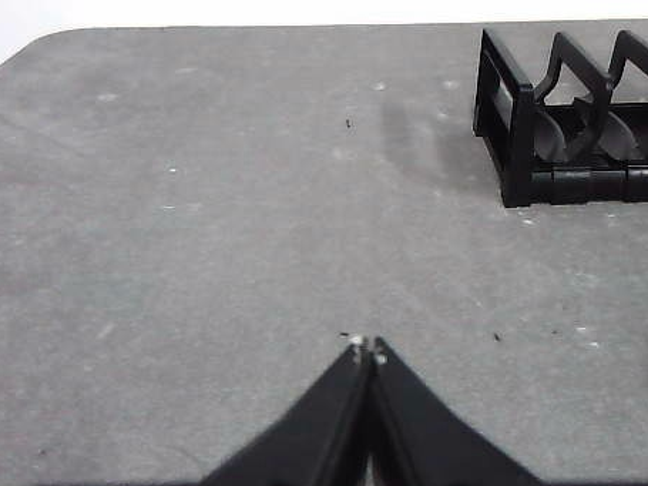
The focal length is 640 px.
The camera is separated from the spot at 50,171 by 46.0 centimetres.
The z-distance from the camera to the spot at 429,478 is 7.9 centimetres.
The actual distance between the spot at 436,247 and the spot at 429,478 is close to 29.1 centimetres.
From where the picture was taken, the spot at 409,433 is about 9.0 centimetres away.
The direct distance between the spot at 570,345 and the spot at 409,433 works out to 23.0 centimetres.
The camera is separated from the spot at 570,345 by 29.5 centimetres.
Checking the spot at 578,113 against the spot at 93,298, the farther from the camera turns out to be the spot at 578,113.
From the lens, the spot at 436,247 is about 36.5 centimetres away.
